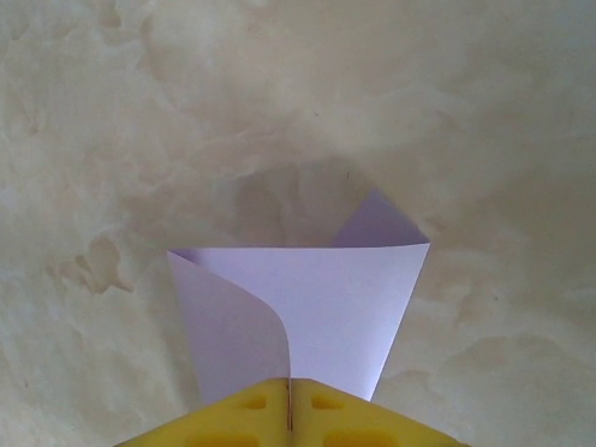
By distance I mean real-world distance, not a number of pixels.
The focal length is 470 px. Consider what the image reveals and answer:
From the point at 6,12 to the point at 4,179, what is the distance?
91mm

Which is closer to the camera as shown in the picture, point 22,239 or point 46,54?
point 46,54

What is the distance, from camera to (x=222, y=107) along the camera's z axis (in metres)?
0.153

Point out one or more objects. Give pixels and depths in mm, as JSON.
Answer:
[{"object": "paper", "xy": [320, 293], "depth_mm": 139}]

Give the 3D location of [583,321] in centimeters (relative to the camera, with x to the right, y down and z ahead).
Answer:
(6.3, 2.2, 10.6)

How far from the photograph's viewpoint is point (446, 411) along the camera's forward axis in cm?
13.1

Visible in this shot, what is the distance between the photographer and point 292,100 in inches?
5.40

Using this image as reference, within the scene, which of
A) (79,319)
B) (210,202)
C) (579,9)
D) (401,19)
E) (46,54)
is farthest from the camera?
(79,319)

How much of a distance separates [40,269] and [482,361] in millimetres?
236

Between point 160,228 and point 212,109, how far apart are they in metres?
0.056

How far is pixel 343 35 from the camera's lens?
124 millimetres

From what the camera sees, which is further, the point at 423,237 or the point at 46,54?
the point at 46,54

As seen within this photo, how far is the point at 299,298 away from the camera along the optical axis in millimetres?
143

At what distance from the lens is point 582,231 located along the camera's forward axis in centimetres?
10.2

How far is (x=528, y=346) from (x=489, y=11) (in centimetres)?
7.7

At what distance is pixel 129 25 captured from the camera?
17.1 centimetres

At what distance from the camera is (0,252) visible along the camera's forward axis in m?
0.287

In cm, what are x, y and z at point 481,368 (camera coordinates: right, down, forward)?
(4.7, 3.7, 12.2)
